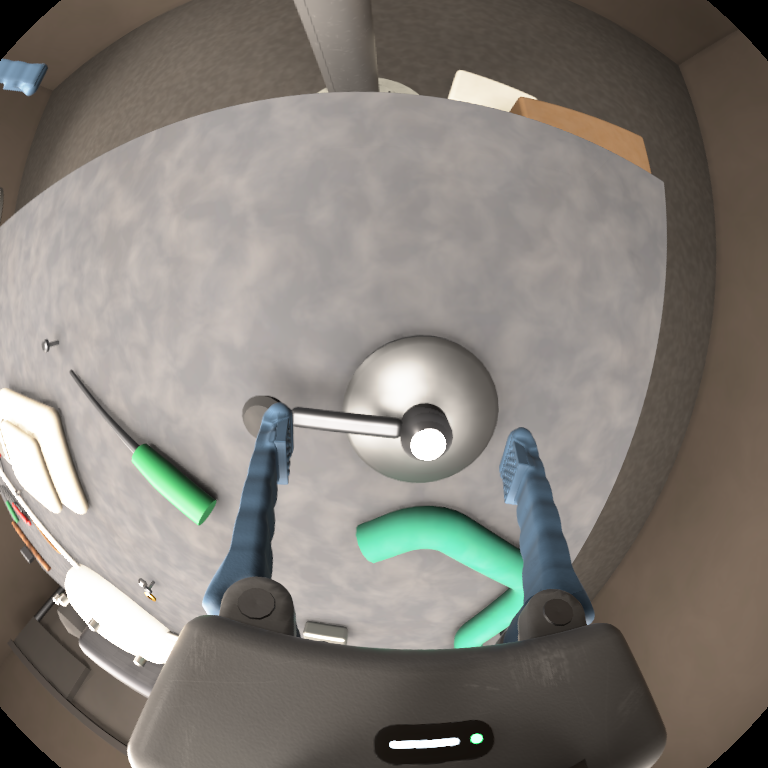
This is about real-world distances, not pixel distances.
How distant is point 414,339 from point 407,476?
0.140 m

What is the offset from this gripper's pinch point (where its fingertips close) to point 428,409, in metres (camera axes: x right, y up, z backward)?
(0.027, 0.012, -0.076)

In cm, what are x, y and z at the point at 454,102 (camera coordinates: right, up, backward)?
(7.3, 29.1, -21.1)

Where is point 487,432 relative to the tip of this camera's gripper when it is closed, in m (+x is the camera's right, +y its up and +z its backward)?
(0.093, -0.015, -0.113)

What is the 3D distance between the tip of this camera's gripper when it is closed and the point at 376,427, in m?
0.081

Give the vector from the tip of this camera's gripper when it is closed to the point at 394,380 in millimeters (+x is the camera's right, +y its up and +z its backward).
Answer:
(0, 36, -96)

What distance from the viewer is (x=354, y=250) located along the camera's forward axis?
262mm

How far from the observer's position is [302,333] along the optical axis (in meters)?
0.285

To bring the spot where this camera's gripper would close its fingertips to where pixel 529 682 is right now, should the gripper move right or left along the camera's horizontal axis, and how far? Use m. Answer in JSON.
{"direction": "right", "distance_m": 0.017}

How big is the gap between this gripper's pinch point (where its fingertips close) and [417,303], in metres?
0.149

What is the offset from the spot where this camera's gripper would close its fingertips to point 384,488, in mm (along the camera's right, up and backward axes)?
(-9, -86, -157)

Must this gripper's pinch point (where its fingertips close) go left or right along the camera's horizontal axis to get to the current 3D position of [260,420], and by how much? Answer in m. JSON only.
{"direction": "left", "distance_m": 0.113}

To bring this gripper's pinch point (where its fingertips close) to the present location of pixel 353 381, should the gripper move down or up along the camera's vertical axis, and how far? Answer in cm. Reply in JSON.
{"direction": "up", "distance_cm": 3.5}

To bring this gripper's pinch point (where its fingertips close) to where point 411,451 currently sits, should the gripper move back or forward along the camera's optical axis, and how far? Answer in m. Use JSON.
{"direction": "forward", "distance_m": 0.064}

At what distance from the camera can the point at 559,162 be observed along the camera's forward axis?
22.3 centimetres

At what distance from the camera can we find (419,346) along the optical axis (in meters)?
0.267

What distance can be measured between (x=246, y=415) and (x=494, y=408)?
0.228m

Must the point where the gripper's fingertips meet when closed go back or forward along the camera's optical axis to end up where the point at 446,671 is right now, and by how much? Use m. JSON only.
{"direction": "back", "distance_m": 0.138}

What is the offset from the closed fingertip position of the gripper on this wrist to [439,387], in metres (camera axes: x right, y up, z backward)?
(0.040, 0.030, -0.093)
